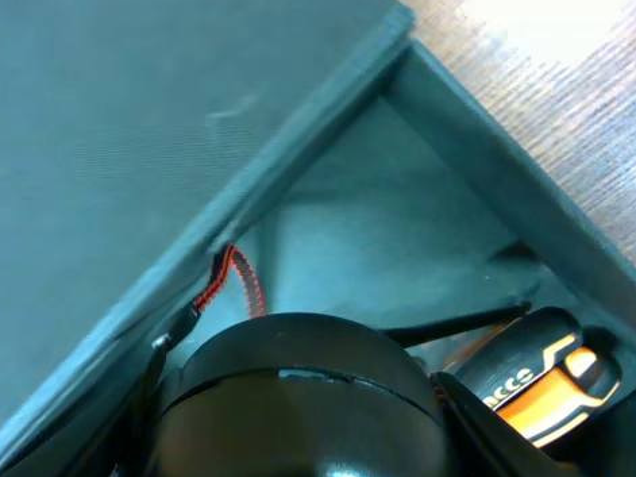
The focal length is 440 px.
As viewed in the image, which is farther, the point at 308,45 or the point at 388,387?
the point at 308,45

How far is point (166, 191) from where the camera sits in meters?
0.122

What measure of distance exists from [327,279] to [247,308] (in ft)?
0.130

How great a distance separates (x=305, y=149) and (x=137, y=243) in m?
0.055

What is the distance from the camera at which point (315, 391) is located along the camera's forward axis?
0.224 ft

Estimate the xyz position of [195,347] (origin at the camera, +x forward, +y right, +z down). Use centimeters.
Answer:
(20.7, -5.9, 5.2)

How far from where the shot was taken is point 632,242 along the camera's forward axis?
19.3cm

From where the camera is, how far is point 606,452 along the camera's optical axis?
0.623ft

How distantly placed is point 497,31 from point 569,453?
18.5 centimetres

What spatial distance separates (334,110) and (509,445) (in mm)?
81

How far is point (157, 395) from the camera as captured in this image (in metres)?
0.089

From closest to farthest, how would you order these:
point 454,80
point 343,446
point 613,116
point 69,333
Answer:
point 343,446 → point 454,80 → point 69,333 → point 613,116

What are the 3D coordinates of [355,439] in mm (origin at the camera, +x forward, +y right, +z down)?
(65, 5, 30)

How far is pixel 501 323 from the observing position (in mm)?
195

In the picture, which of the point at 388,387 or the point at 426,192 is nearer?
the point at 388,387

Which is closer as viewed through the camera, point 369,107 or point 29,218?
point 29,218

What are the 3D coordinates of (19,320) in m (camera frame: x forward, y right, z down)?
(0.135, -0.097, 0.027)

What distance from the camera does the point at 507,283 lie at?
0.196m

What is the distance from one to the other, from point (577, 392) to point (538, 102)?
4.72 inches

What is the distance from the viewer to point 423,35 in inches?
7.15

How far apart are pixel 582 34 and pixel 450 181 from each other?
76 mm

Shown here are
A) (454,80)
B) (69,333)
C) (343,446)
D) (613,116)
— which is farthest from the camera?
(613,116)

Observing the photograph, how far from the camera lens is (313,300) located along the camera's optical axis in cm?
20.1
